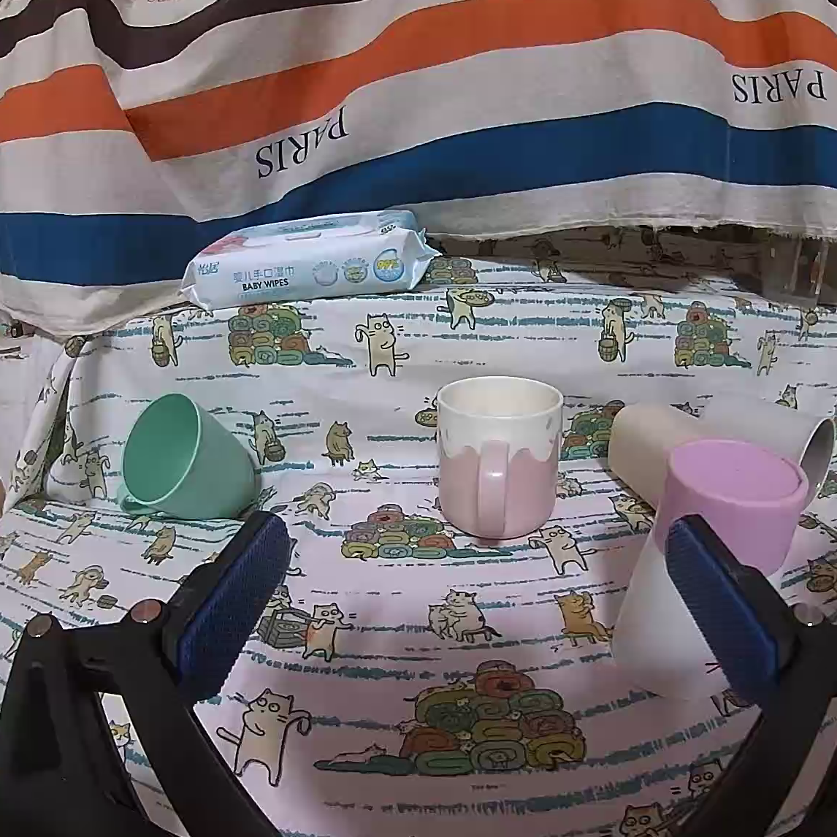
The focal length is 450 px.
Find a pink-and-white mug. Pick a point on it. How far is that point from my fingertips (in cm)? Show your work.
Where the fingertips would meet: at (473, 502), depth ≈ 13.1 cm
Pink-and-white mug: at (498, 433), depth ≈ 25.9 cm
Ahead = object depth − fingertip depth = 25.9 − 13.1 = 12.8 cm
Right of the fingertips ≈ 1.4 cm
Down from the fingertips ≈ -0.7 cm
Straight-line distance = √(ahead² + right² + down²) = √(12.8² + 1.4² + (-0.7)²) = 12.9 cm
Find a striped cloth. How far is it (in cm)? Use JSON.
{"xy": [193, 70], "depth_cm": 27.3}
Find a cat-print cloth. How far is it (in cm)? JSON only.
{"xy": [425, 683], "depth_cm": 17.5}
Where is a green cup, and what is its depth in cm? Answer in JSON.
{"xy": [182, 483], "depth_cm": 25.4}
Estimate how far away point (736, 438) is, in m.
0.313
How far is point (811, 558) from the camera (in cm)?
23.1
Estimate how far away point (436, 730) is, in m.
0.149
